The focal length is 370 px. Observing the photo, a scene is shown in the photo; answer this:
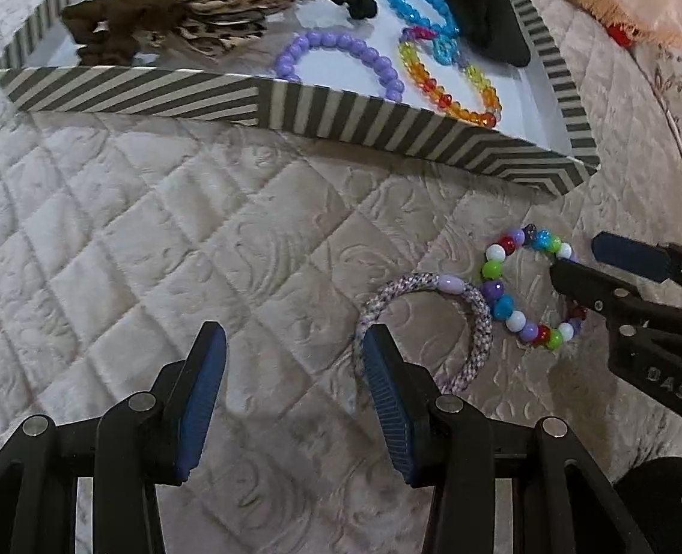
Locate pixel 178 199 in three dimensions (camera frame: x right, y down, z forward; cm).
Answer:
(-6.8, -3.2, 14.3)

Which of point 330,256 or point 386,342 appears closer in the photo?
point 386,342

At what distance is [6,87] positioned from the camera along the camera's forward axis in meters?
0.11

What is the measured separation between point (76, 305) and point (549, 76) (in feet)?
0.99

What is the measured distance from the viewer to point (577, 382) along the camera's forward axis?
16.2 cm

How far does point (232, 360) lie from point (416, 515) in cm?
9.9

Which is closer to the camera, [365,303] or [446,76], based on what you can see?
[365,303]

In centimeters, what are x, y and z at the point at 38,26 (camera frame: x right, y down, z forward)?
(-16.6, -13.9, 11.8)

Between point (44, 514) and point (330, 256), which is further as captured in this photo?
point (330, 256)

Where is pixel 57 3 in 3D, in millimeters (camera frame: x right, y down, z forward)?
(-164, -162, 125)

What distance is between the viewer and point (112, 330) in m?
0.12

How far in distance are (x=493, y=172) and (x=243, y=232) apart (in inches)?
5.10

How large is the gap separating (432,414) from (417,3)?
26.9cm

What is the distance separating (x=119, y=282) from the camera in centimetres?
12.7

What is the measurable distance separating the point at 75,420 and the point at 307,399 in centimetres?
9.2

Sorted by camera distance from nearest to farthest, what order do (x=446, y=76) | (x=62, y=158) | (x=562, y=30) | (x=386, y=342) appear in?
(x=386, y=342), (x=62, y=158), (x=446, y=76), (x=562, y=30)

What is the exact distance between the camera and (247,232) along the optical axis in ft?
0.48

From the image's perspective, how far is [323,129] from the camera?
0.16 m

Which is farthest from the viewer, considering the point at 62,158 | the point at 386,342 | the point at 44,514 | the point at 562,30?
the point at 562,30

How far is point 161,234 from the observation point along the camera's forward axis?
137 millimetres

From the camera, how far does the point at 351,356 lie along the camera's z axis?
0.14 m

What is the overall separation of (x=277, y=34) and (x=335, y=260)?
0.447ft

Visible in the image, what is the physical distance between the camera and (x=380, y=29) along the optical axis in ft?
0.64
